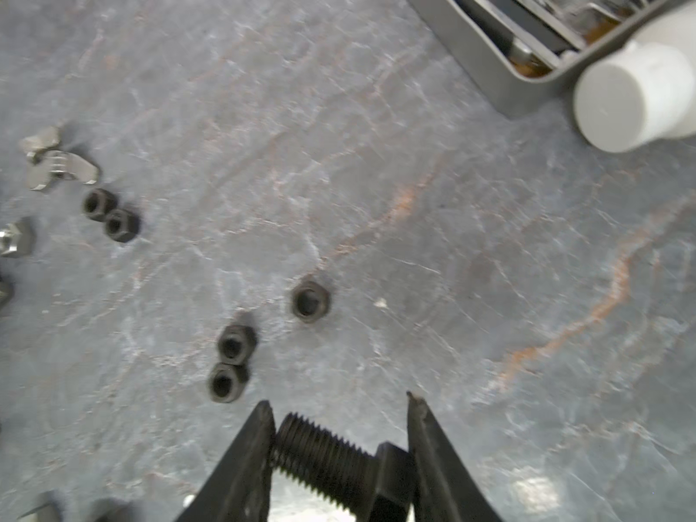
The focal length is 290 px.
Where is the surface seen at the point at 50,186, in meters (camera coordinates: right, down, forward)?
(-0.254, -0.059, 0.242)

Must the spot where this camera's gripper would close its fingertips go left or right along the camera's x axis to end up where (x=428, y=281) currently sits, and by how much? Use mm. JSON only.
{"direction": "right", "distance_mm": 49}

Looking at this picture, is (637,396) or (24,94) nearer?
(637,396)

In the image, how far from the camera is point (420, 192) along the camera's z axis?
0.176 m

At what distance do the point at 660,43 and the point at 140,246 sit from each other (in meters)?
0.306

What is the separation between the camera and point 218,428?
0.606 feet

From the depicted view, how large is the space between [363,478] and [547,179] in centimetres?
16.4

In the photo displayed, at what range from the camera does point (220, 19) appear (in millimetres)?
226

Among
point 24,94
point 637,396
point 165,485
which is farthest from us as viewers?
point 24,94

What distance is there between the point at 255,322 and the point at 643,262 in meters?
0.212

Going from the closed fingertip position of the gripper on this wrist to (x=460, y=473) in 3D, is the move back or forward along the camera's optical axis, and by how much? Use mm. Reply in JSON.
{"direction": "back", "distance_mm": 28}

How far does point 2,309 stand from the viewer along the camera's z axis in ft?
0.774

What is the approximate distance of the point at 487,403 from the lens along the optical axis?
15.6 cm

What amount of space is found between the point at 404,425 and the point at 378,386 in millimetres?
22

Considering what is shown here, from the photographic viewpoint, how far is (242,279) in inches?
7.63

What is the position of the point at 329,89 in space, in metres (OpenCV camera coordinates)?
(-0.013, -0.110, 0.198)

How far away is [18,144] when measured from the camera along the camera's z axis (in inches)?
10.17

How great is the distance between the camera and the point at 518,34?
0.501 ft

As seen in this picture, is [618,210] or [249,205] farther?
[249,205]

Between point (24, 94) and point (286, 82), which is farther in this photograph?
point (24, 94)

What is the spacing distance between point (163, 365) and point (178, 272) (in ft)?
0.194

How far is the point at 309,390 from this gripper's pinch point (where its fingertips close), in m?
0.085

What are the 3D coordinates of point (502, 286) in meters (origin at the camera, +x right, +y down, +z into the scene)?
(0.083, 0.013, 0.161)

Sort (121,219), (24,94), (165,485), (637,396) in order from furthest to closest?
(24,94) > (121,219) > (165,485) > (637,396)

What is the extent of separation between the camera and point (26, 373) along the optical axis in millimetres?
223

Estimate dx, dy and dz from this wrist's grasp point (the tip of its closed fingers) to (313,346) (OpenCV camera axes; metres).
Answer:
(-0.017, 0.001, 0.082)

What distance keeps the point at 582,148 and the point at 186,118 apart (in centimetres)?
26.3
